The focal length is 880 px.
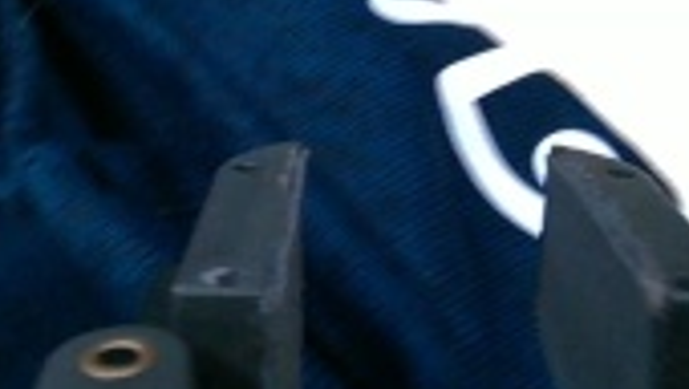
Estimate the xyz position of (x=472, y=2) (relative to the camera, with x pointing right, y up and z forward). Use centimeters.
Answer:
(4.5, 6.9, 31.1)

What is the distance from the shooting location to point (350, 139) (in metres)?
0.18

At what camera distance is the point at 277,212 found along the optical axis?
87 mm

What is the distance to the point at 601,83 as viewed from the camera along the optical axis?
0.28 m

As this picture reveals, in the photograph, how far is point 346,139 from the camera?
7.05 inches

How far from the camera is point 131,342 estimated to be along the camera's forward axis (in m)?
0.07

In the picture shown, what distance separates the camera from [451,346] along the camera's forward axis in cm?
15.4

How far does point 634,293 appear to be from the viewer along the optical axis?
0.242 feet

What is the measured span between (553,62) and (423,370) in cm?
16.6

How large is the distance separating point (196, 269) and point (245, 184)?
22mm

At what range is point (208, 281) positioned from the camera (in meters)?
0.07

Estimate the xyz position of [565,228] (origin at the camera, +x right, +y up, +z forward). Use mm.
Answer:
(23, -3, 91)

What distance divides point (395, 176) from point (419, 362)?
39 millimetres

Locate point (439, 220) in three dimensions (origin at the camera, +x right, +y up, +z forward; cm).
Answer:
(1.8, -0.5, 17.0)

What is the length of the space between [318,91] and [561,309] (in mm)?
103

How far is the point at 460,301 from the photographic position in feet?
0.53

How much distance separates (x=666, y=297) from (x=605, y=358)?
0.040 feet
